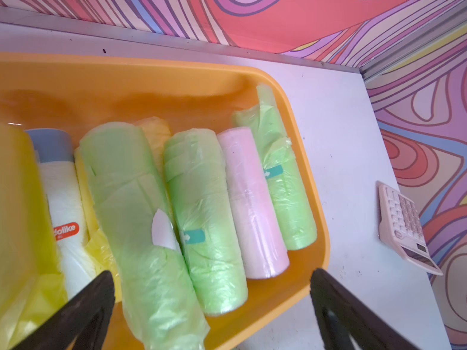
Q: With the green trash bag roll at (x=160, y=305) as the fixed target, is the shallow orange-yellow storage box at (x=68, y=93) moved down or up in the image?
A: down
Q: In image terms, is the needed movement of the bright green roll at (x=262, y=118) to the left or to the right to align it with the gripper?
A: left
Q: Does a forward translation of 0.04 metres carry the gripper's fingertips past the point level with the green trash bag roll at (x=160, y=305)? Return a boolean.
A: true
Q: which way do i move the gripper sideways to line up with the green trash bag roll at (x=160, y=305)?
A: left
